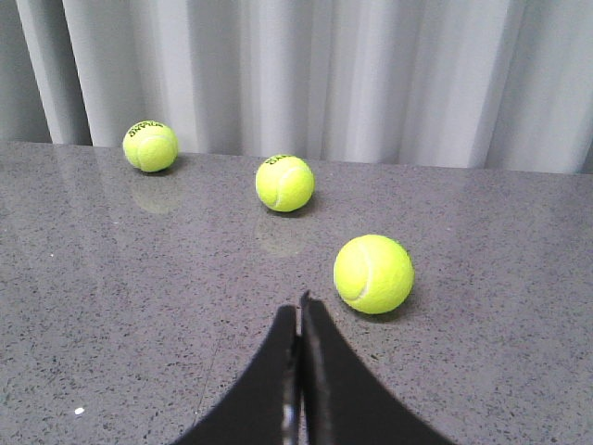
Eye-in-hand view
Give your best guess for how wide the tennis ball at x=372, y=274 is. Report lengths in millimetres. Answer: 67 millimetres.
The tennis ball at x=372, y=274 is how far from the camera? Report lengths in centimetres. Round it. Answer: 36 centimetres.
